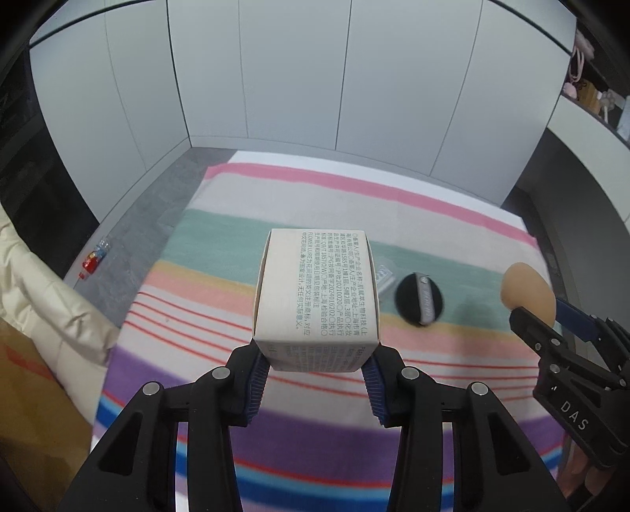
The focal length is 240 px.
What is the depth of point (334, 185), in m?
0.32
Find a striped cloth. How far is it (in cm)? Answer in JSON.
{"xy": [315, 448], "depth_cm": 15.2}
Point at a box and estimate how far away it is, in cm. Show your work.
Location: (315, 305)
Edge pixels: (255, 299), (377, 301)
Apparent size = √((377 − 255)² + (301 − 299)²) = 122 px
True size ≈ 4.6 cm
Distance = focal length × true size / apparent size = 240 × 4.6 / 122 = 9.0 cm
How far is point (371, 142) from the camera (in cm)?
97.1
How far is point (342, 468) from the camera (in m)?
0.14
